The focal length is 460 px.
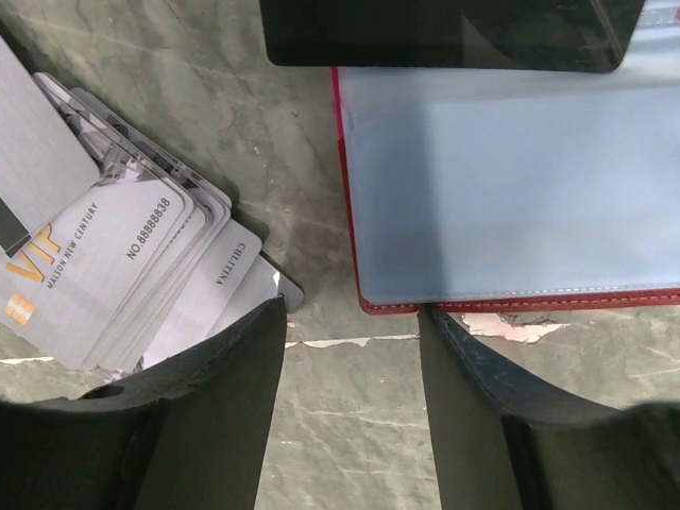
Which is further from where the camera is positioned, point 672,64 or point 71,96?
point 71,96

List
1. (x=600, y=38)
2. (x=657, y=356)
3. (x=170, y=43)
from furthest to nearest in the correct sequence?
(x=657, y=356)
(x=170, y=43)
(x=600, y=38)

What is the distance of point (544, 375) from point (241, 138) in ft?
0.416

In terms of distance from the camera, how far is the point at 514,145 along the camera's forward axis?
0.113 metres

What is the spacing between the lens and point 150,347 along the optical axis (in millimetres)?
168

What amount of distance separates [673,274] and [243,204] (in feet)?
0.406

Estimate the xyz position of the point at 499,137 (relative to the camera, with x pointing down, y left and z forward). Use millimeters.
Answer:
(-29, -40, 113)

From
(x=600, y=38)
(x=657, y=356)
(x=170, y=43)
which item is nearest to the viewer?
(x=600, y=38)

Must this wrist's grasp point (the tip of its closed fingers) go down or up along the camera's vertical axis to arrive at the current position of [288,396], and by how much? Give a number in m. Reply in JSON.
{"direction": "down", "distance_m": 0.036}

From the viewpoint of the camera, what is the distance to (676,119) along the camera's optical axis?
0.346ft

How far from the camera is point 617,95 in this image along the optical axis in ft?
0.346

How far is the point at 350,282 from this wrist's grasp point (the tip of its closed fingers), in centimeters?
1.0

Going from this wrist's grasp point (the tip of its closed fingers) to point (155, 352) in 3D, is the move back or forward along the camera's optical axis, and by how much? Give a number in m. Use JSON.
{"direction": "forward", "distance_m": 0.020}

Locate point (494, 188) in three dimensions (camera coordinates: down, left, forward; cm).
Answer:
(-1.7, -4.0, 11.7)

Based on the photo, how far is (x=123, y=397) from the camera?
0.239 ft

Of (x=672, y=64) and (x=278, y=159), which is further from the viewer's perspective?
(x=278, y=159)

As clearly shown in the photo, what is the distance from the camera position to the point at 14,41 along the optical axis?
0.432ft

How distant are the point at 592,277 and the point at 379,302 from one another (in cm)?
5.9

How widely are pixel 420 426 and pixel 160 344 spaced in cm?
10.0

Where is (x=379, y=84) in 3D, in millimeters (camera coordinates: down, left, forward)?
(-42, -10, 113)

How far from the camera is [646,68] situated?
103 millimetres

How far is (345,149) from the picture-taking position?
122mm

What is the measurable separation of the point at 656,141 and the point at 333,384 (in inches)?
5.01

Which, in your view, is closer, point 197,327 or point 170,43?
point 170,43

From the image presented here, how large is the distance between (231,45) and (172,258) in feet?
0.212

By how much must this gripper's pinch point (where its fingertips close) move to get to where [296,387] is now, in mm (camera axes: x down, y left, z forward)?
(31, 20, 24)

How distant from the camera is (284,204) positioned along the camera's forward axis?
0.463 feet
